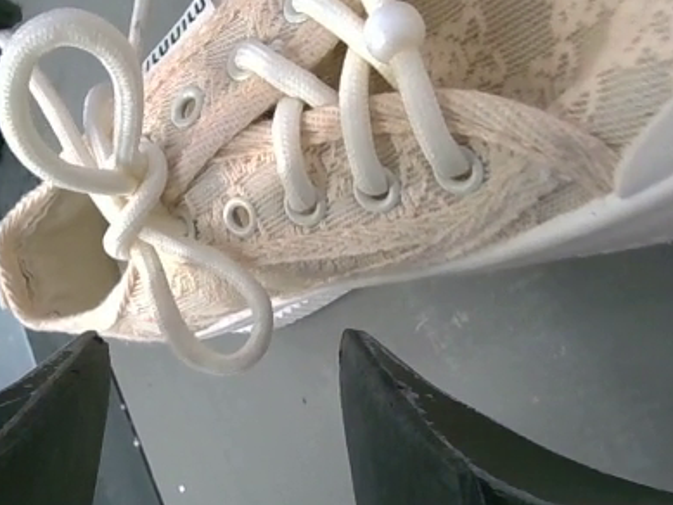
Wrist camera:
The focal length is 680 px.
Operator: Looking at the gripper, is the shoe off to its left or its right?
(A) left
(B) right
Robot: (B)
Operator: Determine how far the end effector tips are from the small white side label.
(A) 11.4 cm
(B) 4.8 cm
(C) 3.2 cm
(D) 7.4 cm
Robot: (D)
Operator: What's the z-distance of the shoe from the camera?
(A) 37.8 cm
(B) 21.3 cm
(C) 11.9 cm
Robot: (C)
